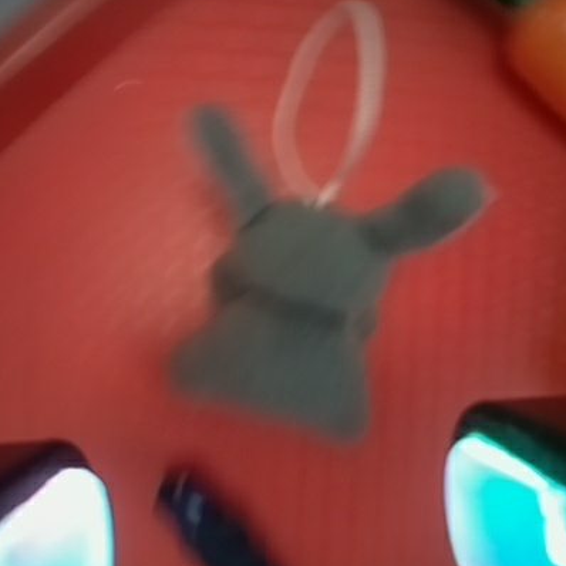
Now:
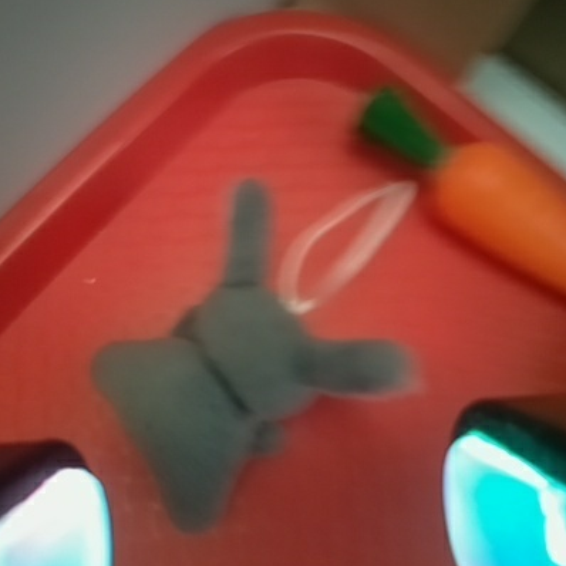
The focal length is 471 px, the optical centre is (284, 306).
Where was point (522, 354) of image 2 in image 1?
[564, 224]
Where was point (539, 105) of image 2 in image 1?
out of view
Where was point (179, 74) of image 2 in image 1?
out of view
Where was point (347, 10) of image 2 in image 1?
out of view
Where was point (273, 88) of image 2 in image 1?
out of view
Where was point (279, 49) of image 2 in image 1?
out of view
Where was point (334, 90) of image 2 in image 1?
out of view
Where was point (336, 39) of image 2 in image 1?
out of view
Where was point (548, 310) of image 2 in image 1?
out of view
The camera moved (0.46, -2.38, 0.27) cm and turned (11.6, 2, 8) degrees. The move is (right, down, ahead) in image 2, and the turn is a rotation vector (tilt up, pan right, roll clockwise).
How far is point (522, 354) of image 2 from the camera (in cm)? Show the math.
Match in image 1: (564, 224)
Lens distortion: too large to triangulate
Depth ≈ 15.3 cm
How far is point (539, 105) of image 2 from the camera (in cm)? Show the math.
Match in image 1: out of view, so can't triangulate
Depth ≈ 17.4 cm
